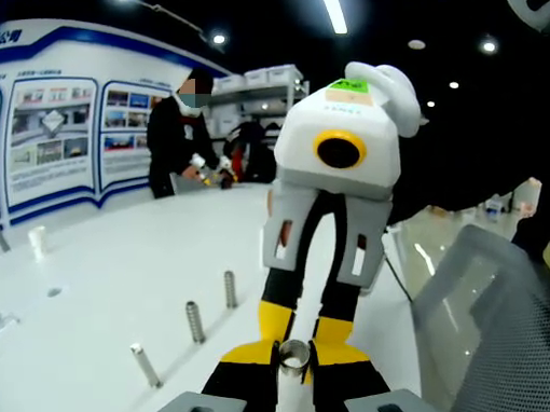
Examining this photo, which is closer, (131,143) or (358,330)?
(358,330)

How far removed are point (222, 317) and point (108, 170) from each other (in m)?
2.227

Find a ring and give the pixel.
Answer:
[293, 355]

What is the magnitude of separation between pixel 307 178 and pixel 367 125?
0.053m

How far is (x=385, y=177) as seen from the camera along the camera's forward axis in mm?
117

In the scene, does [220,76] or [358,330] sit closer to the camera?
[358,330]

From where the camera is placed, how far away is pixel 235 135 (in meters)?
2.367

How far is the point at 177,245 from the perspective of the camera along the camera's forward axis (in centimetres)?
53.9

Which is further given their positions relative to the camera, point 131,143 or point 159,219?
point 131,143

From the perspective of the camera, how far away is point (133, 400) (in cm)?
12.8

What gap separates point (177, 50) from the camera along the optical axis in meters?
2.192

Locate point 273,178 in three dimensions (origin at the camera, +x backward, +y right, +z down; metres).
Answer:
(-2.494, -0.019, -0.301)

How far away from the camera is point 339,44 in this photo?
290.2 cm

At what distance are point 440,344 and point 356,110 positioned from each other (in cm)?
31.2

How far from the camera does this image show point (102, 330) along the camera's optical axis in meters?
0.216

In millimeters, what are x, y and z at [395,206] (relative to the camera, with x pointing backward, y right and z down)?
(-197, 114, -2)

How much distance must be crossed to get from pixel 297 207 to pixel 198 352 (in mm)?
206

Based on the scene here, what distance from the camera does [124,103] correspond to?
1793mm
